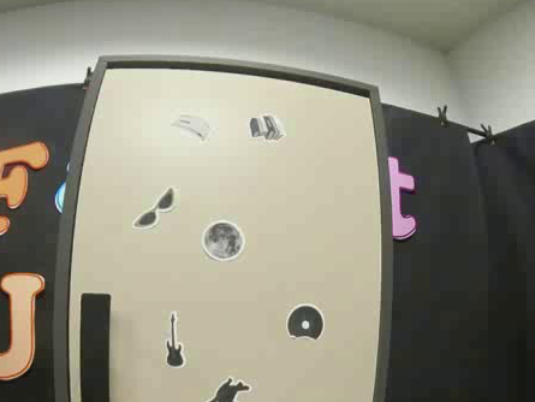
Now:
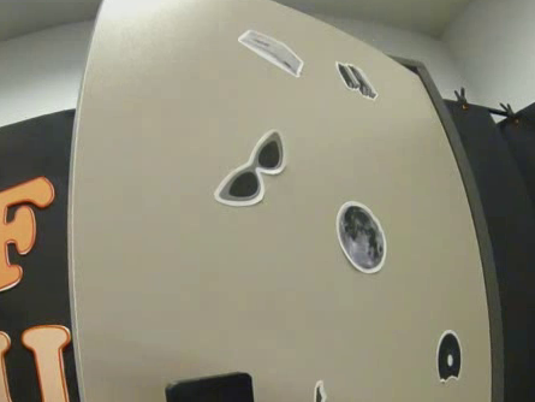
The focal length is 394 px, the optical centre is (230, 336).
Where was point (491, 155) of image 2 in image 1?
[455, 172]
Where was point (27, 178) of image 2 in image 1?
[25, 141]
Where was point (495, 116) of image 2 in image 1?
[473, 135]
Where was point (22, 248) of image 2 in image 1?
[12, 203]
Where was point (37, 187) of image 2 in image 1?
[34, 150]
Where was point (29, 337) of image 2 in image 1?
[7, 282]
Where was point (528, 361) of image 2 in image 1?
[443, 357]
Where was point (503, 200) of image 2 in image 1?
[447, 212]
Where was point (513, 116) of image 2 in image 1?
[491, 137]
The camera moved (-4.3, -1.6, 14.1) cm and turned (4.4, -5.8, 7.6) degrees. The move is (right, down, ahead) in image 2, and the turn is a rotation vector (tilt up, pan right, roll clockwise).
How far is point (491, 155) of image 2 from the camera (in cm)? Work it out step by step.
Same point in image 1: (455, 172)
Lens distortion: too large to triangulate
Estimated depth ≈ 79.6 cm
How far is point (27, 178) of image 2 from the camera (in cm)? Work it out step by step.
Same point in image 1: (25, 141)
Lens distortion: too large to triangulate
Estimated depth ≈ 78.7 cm
